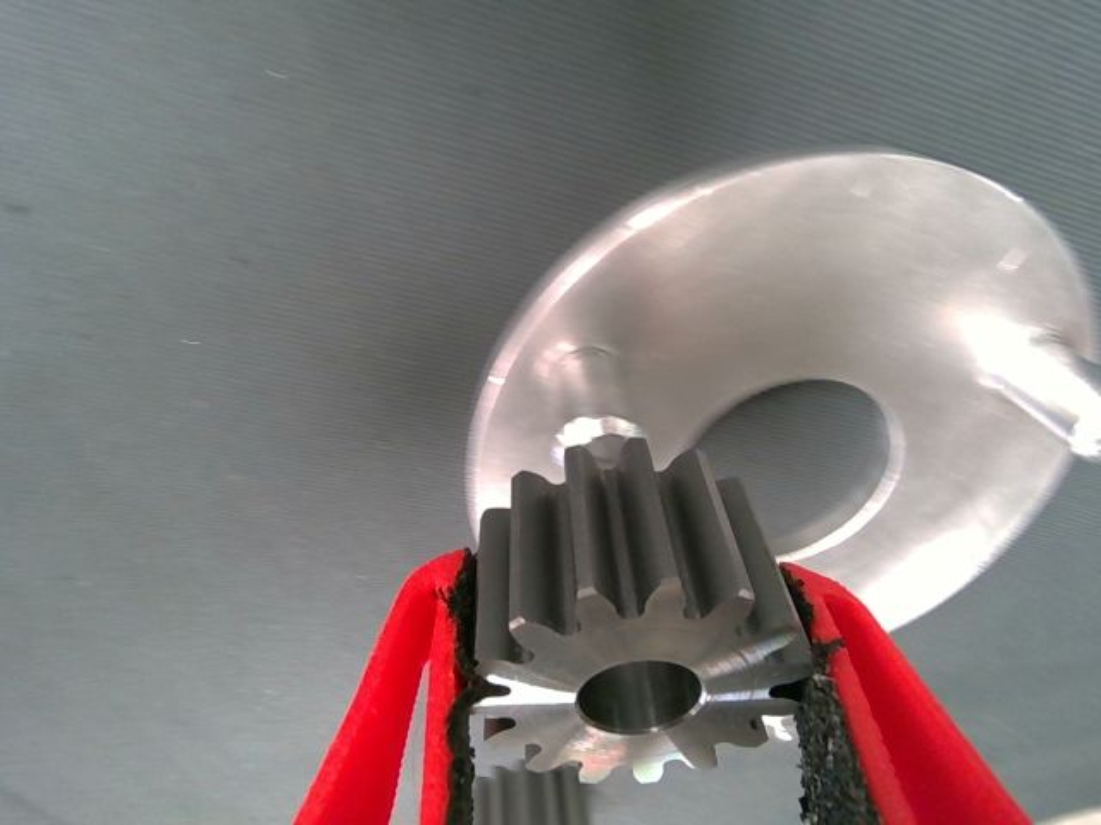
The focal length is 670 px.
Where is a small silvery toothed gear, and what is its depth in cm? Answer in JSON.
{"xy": [640, 636], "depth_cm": 7.3}
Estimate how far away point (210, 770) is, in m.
0.192
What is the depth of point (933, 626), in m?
0.192
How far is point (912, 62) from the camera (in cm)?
11.0
